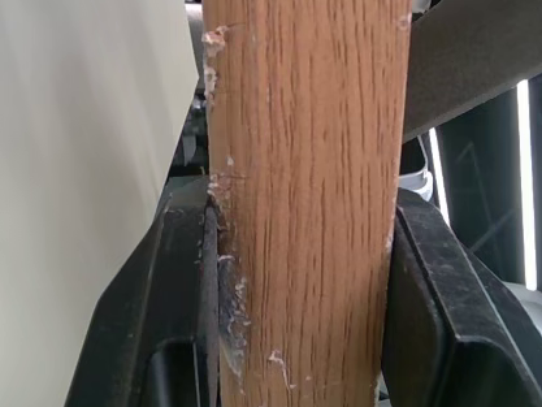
Q: Which is further into the scene, point <455, 254> or point <76, 111>?
A: point <76, 111>
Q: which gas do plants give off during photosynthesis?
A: oxygen
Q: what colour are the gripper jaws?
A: black
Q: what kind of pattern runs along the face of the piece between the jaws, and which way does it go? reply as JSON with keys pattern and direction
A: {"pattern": "wood grain streaks", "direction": "lengthwise"}
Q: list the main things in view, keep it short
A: wood-look bar, two gripper jaws, pale panel, dark grey beam, bright light strips
Q: camera to the light-wood rail at pixel <311, 154> distance pls
(Unit: centimetres)
A: 7.1 cm
Q: Of the two, point <358, 194> and point <115, 148>, which is closest to the camera?
A: point <358, 194>
